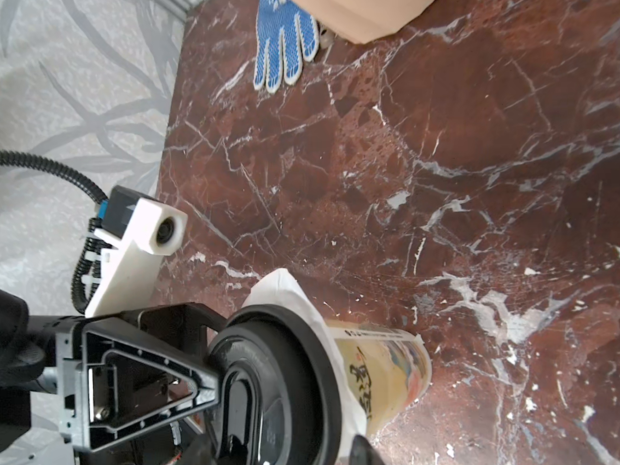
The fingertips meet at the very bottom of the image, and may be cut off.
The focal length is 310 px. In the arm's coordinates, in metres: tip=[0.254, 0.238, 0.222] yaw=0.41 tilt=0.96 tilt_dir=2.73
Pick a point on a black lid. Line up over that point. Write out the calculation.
Black lid: at (275, 403)
Going straight down, the gripper lands at: (362, 415)
Gap right in the picture ≈ -0.029 m
Gap up in the picture ≈ 0.004 m
Picture right, in the arm's axes = (cos(yaw), sin(yaw)) = (cos(0.41), sin(0.41)) = (0.917, 0.399)
Picture up, in the arm's axes = (-sin(yaw), cos(yaw)) = (-0.399, 0.917)
Move = gap right · picture right + gap up · picture up = -0.029 · (0.917, 0.399) + 0.004 · (-0.399, 0.917) = (-0.028, -0.008) m
New position = tip + move = (0.254, 0.238) + (-0.028, -0.008) = (0.226, 0.230) m
Length of the move = √((-0.028)² + (-0.008)²) = 0.029 m
Already lined up (within 0.02 m)? 0.029 ≥ 0.02, so no
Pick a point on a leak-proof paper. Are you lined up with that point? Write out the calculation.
Leak-proof paper: at (275, 282)
Going straight down, the gripper lands at: (362, 415)
Gap right in the picture ≈ -0.048 m
Gap up in the picture ≈ 0.057 m
Picture right, in the arm's axes = (cos(yaw), sin(yaw)) = (cos(0.41), sin(0.41)) = (0.917, 0.399)
Picture up, in the arm's axes = (-sin(yaw), cos(yaw)) = (-0.399, 0.917)
Move = gap right · picture right + gap up · picture up = -0.048 · (0.917, 0.399) + 0.057 · (-0.399, 0.917) = (-0.067, 0.033) m
New position = tip + move = (0.254, 0.238) + (-0.067, 0.033) = (0.187, 0.271) m
Length of the move = √((-0.067)² + 0.033²) = 0.075 m
Lined up (within 0.02 m)? 0.075 ≥ 0.02, so no
